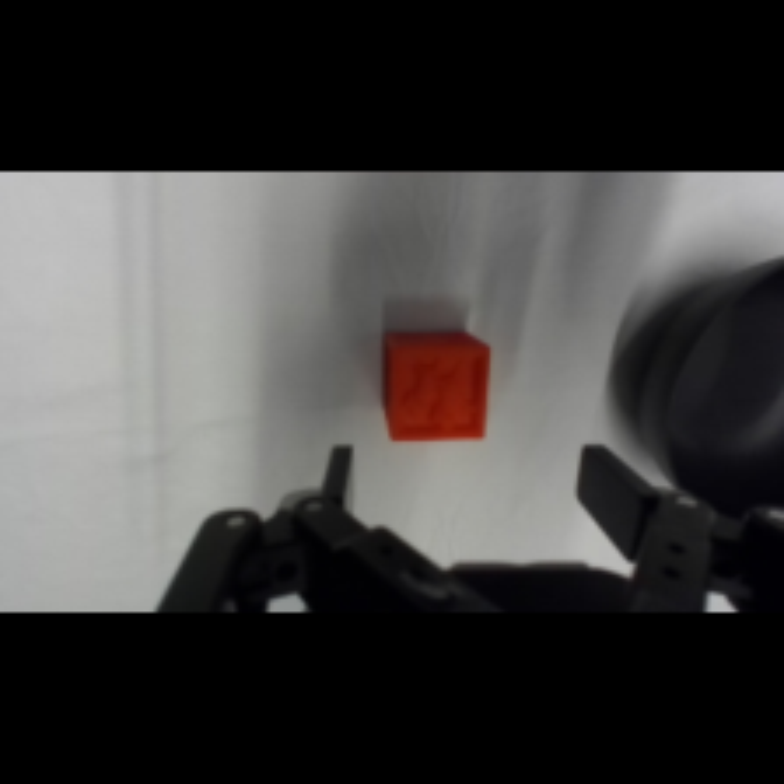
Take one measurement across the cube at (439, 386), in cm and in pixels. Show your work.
Real size ≈ 5.6 cm
Edges: (386, 386), (488, 386)
Size in pixels = 488 - 386 = 102 px
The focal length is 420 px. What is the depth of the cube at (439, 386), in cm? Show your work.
Depth = focal length * real size / size in pixels = 420 * 5.6 / 102 = 23.1 cm
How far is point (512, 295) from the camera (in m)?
0.272
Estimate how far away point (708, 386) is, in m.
0.293
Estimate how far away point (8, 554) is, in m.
0.293
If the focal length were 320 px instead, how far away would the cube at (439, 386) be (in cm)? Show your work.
Depth = focal length * real size / size in pixels = 320 * 5.6 / 102 = 17.6 cm
